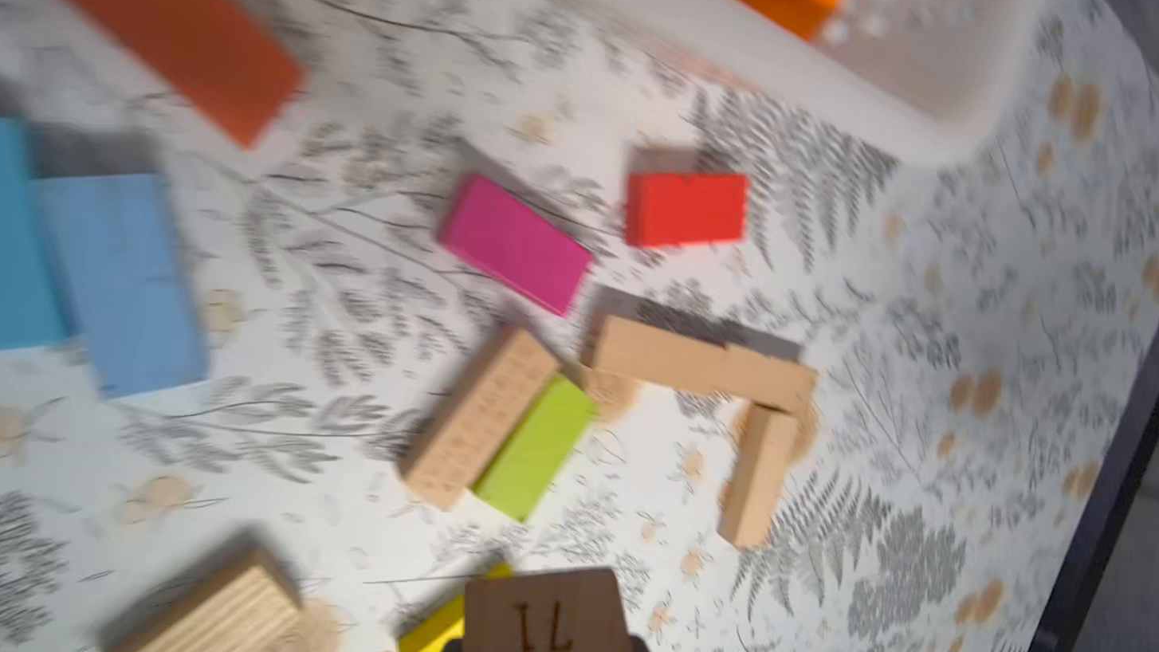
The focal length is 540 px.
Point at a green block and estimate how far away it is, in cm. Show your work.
Position in the image: (520, 473)
Opposite edges: (496, 507), (580, 389)
Span in the image = sqrt((580 - 496)^2 + (507 - 389)^2) = 145 px
Physical span ≈ 5.9 cm
Distance = focal length * physical span / span in the image = 540 * 5.9 / 145 = 22.0 cm
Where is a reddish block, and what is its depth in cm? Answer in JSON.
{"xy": [680, 210], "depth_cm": 23.6}
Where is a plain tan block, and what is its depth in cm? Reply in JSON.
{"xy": [238, 609], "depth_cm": 19.1}
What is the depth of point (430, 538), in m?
0.23
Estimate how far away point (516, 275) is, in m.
0.21
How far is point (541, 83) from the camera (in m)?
0.21
